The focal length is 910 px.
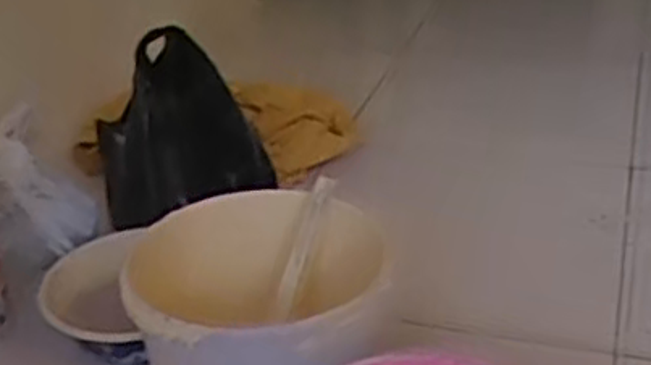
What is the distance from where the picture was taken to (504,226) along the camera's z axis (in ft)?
3.683

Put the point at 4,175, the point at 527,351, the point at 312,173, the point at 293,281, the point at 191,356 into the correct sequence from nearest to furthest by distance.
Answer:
the point at 191,356 < the point at 293,281 < the point at 527,351 < the point at 4,175 < the point at 312,173

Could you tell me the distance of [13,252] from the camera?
1.040 m

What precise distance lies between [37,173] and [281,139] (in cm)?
35.6

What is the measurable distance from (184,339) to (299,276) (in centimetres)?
15.2

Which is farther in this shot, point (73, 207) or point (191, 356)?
point (73, 207)

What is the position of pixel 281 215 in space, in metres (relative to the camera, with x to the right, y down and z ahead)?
(-0.038, 0.029, 0.792)

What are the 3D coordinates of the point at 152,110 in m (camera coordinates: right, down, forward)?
(-0.196, -0.082, 1.023)

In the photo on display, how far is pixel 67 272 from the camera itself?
37.29 inches

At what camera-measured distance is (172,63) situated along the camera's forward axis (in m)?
1.028

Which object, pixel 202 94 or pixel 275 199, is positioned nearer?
pixel 275 199

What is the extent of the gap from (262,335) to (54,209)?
51.3 cm

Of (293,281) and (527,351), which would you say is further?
(527,351)

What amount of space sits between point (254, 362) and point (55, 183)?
1.671 feet

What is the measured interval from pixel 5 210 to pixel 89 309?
0.220 metres

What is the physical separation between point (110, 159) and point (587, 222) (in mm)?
570

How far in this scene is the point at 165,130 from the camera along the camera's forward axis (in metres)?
1.028

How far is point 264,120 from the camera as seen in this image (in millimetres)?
1284

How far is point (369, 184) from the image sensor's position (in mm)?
1266

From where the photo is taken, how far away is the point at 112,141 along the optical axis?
1.037 meters

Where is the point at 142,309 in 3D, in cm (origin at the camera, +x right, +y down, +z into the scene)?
(-13.3, 9.2, 64.9)

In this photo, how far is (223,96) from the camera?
42.07 inches

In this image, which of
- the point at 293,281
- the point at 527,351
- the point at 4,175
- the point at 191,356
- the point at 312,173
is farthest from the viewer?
the point at 312,173
